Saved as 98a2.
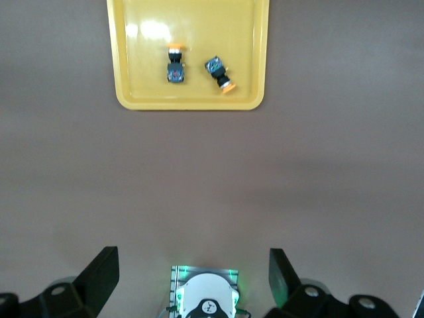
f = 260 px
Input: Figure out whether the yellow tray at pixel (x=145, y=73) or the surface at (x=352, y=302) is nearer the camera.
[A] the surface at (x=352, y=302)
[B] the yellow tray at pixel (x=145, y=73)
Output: A
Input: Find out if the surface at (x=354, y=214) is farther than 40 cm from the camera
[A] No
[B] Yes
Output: B
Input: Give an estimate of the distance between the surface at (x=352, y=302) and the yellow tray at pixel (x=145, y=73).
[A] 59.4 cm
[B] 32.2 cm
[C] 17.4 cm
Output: A
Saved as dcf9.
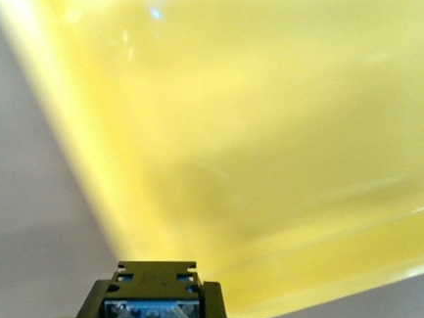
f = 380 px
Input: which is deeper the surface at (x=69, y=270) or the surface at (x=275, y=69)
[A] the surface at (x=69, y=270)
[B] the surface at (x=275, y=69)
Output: A
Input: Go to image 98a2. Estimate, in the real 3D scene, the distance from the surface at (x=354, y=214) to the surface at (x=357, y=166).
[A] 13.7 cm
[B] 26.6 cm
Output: A
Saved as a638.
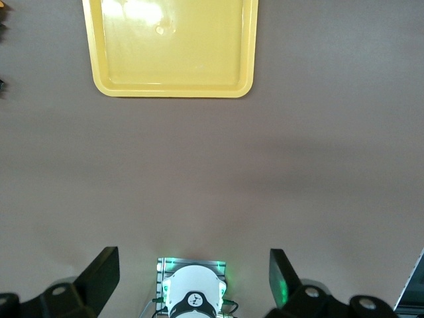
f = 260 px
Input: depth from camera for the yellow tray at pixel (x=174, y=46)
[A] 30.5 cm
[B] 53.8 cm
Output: B
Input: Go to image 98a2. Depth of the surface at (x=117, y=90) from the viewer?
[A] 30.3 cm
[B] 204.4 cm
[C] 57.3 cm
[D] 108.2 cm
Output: C
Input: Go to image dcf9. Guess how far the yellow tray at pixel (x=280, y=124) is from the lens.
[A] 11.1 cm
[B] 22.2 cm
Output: B
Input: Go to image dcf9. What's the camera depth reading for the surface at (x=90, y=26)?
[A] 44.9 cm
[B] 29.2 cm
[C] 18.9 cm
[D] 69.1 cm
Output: C
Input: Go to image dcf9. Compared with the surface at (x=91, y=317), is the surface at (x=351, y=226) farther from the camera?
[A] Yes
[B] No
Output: A
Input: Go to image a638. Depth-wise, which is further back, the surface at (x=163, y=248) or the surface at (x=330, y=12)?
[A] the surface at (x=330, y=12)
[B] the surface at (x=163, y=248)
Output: B
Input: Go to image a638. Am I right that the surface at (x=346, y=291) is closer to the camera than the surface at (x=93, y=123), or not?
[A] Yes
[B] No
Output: B
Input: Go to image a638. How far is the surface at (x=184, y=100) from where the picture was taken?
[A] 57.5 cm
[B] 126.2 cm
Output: A
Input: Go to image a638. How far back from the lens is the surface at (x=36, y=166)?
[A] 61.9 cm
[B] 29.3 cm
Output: A
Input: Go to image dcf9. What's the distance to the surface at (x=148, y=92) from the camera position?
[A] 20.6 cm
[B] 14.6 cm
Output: A
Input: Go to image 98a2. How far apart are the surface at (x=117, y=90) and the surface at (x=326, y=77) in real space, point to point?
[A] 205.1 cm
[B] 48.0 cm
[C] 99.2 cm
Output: B
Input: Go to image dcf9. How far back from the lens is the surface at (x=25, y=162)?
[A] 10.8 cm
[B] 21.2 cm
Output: B
